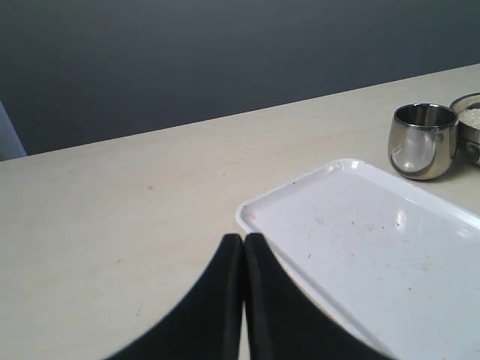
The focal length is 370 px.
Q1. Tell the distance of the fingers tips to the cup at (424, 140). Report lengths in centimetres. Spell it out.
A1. Thirty-nine centimetres

